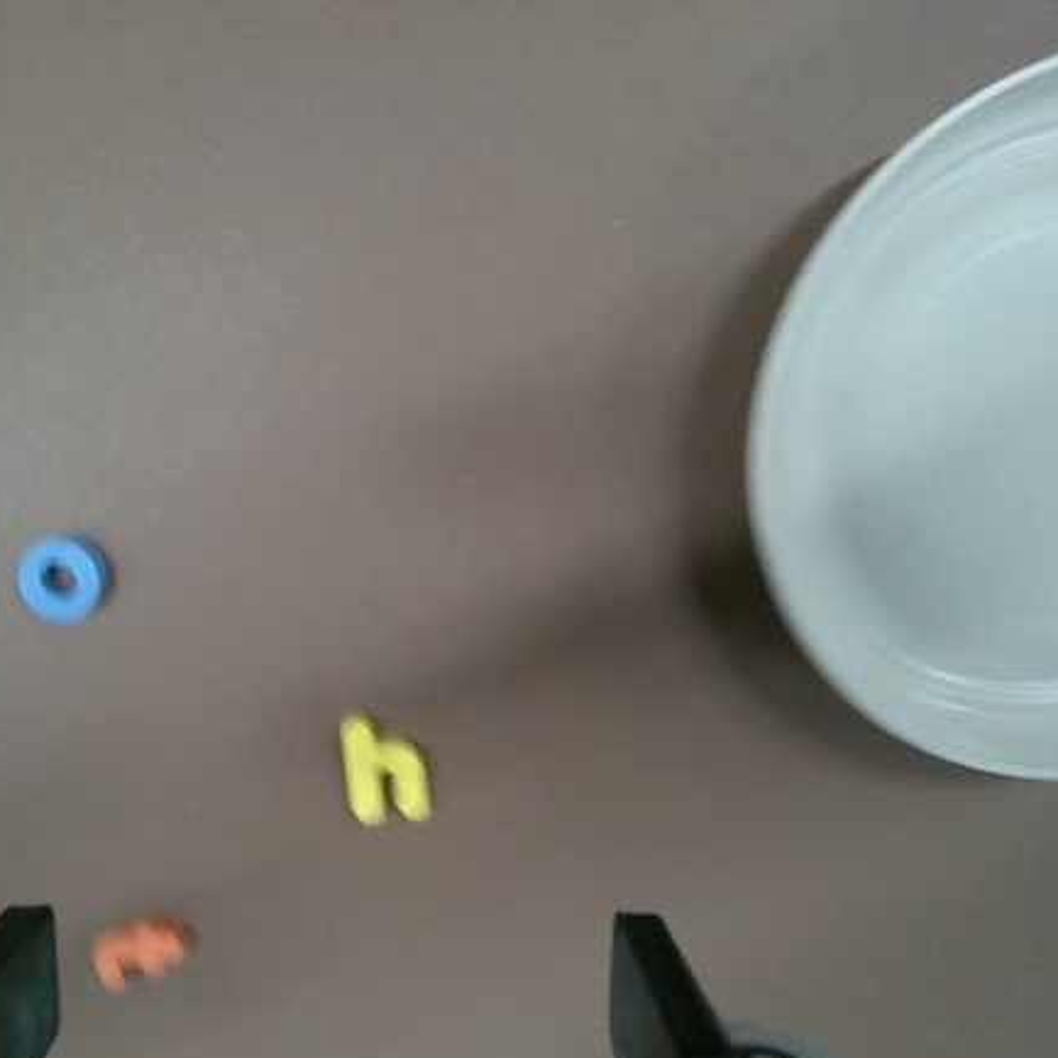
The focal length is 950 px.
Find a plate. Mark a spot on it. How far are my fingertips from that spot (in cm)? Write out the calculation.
Where the fingertips would meet: pixel (342, 934), depth ≈ 16.4 cm
Plate: pixel (966, 441), depth ≈ 27.2 cm
Ahead = object depth - fingertip depth = 27.2 - 16.4 = 10.8 cm
Right of the fingertips ≈ 17.4 cm
Down from the fingertips ≈ -10.3 cm
Straight-line distance = √(ahead² + right² + down²) = √(10.8² + 17.4² + (-10.3)²) = 22.9 cm
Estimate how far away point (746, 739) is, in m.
0.301
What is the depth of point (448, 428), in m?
0.280
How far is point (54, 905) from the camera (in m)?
0.318
